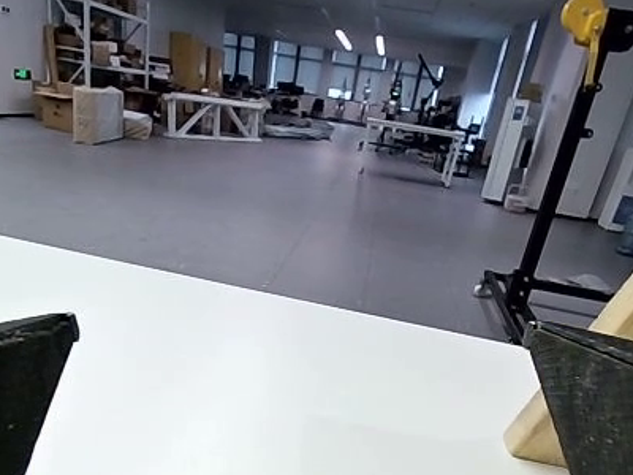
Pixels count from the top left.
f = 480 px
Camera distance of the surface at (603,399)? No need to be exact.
7 centimeters
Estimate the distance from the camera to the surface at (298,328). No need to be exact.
39 centimeters
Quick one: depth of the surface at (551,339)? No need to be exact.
9 centimeters
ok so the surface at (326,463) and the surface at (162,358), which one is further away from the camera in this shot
The surface at (162,358)
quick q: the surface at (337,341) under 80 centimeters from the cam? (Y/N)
Y
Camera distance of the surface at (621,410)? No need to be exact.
7 centimeters
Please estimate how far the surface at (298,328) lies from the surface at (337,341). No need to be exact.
4 centimeters
